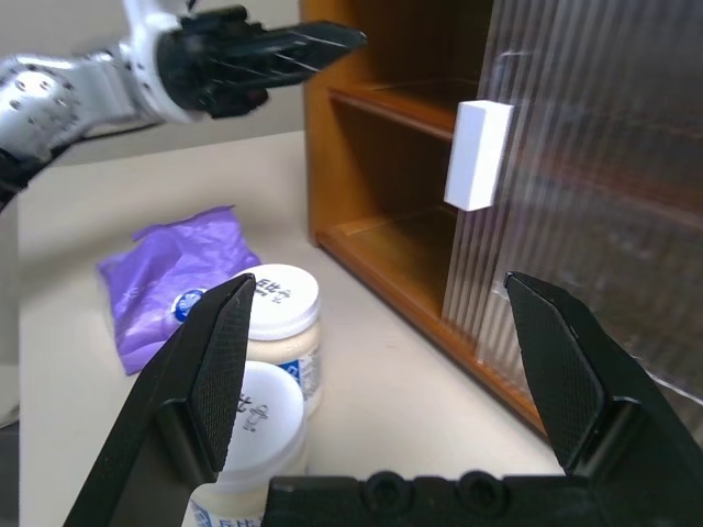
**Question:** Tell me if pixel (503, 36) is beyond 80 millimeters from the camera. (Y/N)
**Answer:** Y

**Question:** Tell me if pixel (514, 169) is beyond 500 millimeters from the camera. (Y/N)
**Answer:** N

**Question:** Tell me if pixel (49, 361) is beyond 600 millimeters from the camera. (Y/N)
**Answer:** N

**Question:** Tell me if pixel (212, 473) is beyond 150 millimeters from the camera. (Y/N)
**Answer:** N

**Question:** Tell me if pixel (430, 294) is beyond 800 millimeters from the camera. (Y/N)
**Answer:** N

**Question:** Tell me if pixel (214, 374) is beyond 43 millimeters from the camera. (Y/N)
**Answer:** Y

